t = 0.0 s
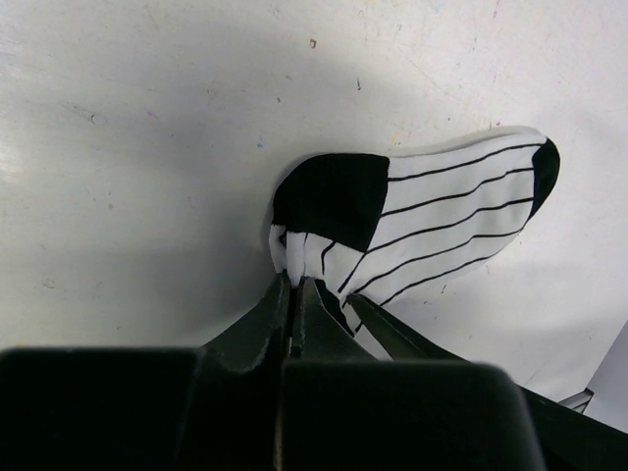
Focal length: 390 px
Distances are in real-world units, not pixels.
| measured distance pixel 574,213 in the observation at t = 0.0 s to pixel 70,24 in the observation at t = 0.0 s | 33.9 cm. |
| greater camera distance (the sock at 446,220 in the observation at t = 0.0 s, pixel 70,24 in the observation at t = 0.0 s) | The sock at 446,220 in the observation at t = 0.0 s. |
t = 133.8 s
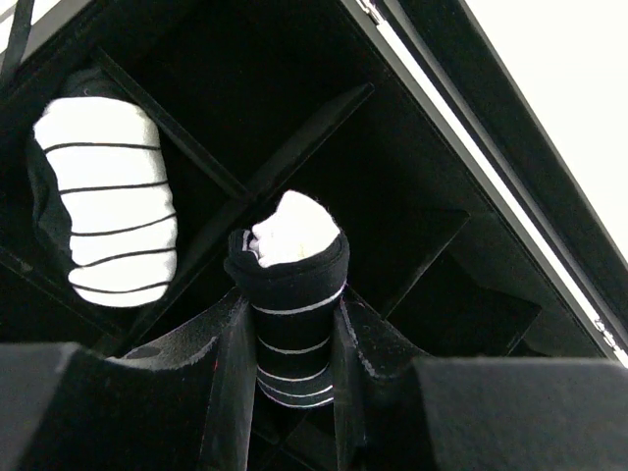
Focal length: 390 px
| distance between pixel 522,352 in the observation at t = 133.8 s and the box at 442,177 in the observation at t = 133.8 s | 17.4 cm. |
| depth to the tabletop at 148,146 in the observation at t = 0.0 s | 12.0 cm. |
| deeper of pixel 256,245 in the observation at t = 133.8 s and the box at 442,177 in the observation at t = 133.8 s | The box at 442,177 in the observation at t = 133.8 s. |
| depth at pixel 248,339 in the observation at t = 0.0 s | 8.5 cm. |
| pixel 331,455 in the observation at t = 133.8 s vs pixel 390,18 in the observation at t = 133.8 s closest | Pixel 331,455 in the observation at t = 133.8 s. |
